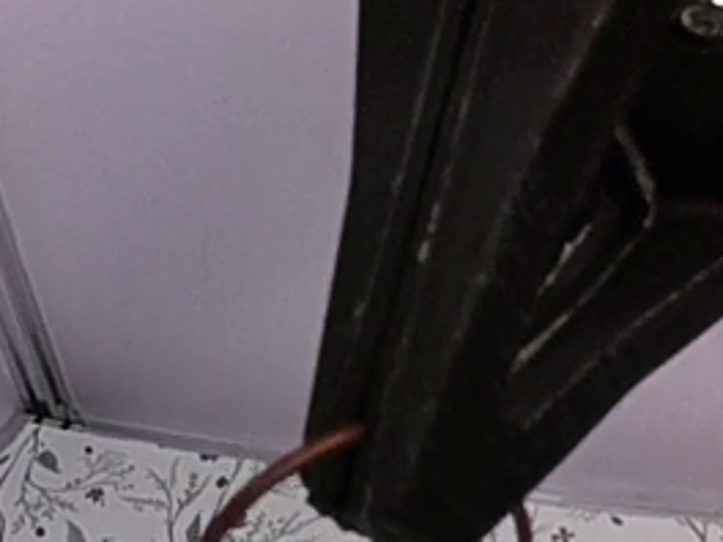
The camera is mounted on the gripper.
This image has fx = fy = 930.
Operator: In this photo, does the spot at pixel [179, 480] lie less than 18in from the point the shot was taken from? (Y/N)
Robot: N.
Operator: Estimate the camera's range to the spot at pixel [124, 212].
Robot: ~25.5in.
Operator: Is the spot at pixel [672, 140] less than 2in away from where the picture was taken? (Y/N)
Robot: N.
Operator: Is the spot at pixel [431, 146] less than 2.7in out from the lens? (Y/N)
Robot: N.
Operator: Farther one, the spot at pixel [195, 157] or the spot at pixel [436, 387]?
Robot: The spot at pixel [195, 157].
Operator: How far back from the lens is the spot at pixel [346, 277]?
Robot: ~3.8in.
